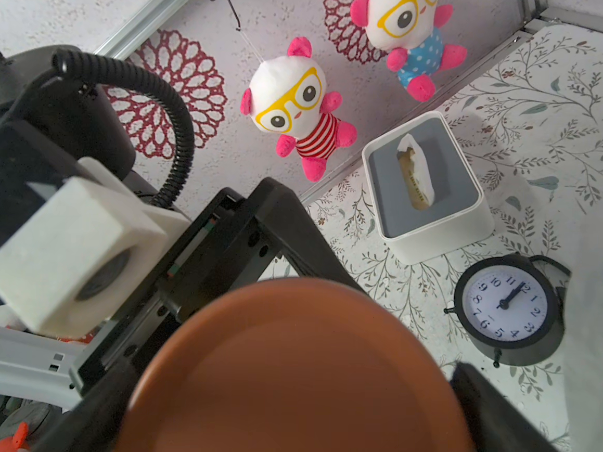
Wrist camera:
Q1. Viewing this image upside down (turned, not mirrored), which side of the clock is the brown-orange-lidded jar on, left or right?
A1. Right.

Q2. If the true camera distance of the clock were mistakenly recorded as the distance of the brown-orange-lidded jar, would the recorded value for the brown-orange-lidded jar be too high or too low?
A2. Too high.

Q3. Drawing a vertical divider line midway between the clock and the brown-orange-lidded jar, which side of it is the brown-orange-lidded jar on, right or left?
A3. Left.

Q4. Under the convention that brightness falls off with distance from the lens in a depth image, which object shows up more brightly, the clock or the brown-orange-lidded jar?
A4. The brown-orange-lidded jar.

